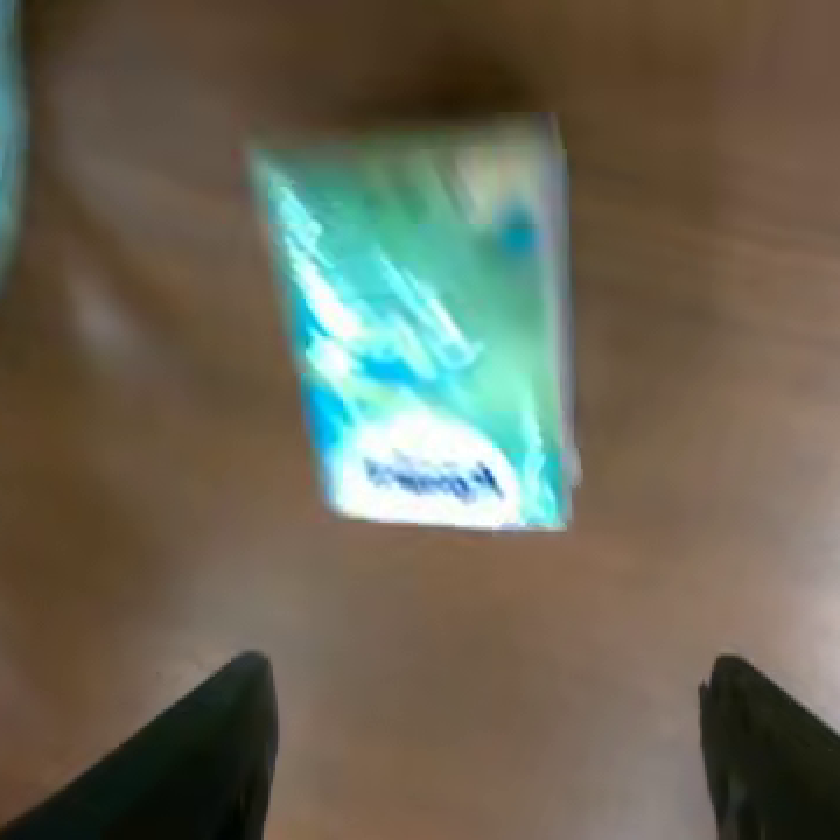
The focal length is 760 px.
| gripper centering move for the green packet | 1.2 cm to the left and 4.9 cm up. |
